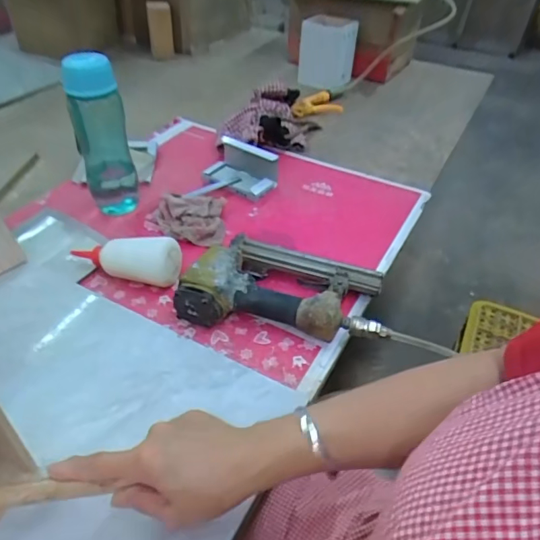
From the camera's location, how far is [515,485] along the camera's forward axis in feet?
0.579

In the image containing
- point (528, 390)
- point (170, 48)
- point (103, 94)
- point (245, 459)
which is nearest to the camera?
point (528, 390)

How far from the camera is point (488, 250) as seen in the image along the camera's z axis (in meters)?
1.935

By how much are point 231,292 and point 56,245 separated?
303 millimetres

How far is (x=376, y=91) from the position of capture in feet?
3.992

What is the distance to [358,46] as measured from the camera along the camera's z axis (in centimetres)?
129.0

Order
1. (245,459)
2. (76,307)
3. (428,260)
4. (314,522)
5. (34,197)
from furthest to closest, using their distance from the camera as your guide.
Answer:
1. (428,260)
2. (34,197)
3. (76,307)
4. (314,522)
5. (245,459)

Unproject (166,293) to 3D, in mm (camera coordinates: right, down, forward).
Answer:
(-139, 31, 618)

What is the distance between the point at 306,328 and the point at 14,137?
2.712ft

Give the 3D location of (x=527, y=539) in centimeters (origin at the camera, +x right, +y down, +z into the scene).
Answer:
(9.2, 9.7, 16.5)

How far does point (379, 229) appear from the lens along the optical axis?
0.815m

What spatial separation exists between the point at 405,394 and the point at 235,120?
0.772 meters

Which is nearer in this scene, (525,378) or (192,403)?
(525,378)

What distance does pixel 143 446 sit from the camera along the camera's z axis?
13.86 inches

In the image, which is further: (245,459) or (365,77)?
(365,77)

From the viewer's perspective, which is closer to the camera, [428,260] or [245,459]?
[245,459]

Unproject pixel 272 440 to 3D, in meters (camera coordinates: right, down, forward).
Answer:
(0.002, 0.132, 0.359)

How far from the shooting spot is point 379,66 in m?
1.216

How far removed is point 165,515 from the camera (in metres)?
0.344

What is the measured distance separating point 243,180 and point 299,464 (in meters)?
0.579

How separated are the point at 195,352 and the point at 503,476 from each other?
393mm

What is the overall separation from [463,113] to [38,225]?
983 mm

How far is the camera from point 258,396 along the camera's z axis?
1.617 ft
